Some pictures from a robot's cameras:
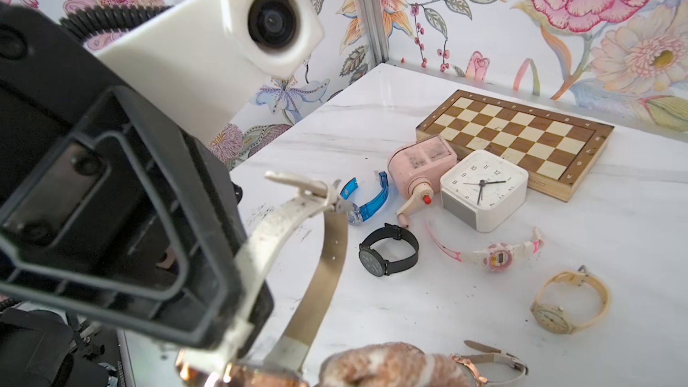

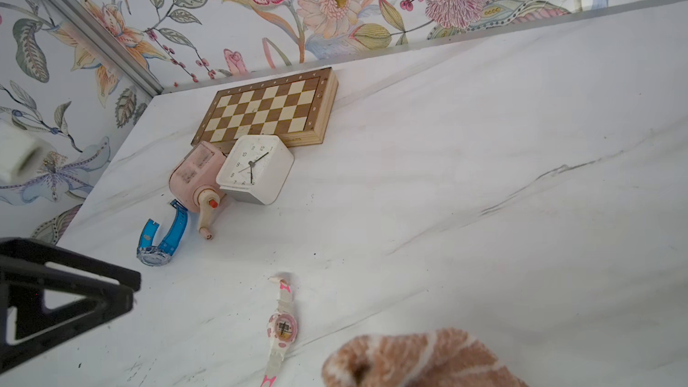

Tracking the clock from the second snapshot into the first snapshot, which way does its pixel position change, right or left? Right.
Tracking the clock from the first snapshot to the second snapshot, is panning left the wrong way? No.
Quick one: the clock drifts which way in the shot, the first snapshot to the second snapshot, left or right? Left.
